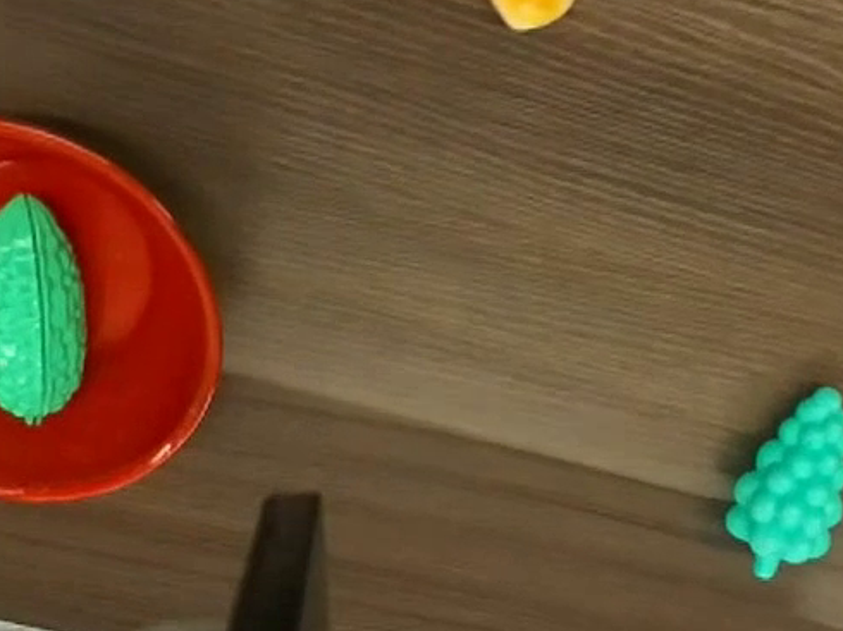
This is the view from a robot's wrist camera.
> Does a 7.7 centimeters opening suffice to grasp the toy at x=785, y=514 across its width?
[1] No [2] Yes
[2] Yes
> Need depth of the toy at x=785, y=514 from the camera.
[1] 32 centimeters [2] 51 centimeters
[2] 51 centimeters
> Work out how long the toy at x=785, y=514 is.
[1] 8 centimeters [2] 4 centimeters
[1] 8 centimeters
